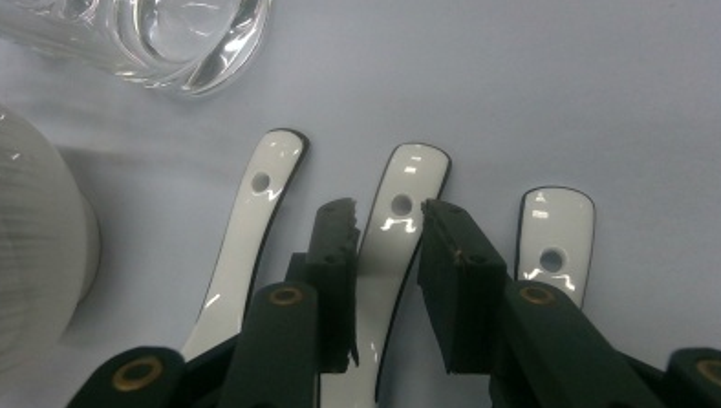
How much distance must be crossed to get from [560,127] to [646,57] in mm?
27

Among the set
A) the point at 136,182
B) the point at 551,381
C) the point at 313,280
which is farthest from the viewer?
the point at 136,182

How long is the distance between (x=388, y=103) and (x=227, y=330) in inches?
3.28

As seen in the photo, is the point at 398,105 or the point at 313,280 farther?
the point at 398,105

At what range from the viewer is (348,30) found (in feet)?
0.433

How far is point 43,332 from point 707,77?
7.94 inches

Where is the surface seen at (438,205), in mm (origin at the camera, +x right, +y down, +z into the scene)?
(18, 0, 92)

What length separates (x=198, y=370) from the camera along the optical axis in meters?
0.061

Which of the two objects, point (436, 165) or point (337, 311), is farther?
point (436, 165)

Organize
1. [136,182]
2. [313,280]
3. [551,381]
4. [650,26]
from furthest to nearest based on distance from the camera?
[136,182] > [650,26] > [313,280] > [551,381]

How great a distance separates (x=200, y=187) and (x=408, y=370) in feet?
0.314

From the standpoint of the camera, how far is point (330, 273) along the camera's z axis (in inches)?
2.91

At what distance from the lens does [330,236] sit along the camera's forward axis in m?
0.084

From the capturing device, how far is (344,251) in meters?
0.079

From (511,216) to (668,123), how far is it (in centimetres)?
4.5

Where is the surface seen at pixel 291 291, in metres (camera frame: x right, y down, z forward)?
(-0.012, 0.016, 0.071)

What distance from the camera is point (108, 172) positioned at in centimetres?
15.8

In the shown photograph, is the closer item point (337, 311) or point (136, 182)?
point (337, 311)

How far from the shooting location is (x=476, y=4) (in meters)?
0.120

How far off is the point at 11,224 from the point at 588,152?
0.158 m

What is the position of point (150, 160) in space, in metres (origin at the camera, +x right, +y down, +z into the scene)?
(-0.081, -0.017, 0.152)

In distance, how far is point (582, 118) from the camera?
110mm

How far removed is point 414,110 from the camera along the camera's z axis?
0.406 feet
